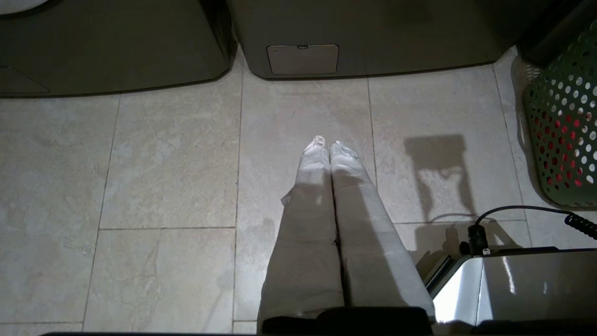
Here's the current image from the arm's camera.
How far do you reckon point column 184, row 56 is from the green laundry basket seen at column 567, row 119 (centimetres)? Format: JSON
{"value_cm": 84}
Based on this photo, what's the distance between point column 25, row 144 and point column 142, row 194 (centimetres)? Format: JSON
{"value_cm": 37}
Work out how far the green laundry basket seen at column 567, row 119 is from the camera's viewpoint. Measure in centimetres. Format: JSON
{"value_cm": 64}
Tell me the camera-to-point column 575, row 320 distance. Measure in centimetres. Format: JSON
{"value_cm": 43}
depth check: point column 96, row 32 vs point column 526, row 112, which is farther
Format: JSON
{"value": "point column 526, row 112"}
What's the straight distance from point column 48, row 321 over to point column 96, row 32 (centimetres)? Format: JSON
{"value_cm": 64}
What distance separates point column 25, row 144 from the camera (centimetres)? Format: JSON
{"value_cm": 83}
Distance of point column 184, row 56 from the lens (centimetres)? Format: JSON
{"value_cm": 73}
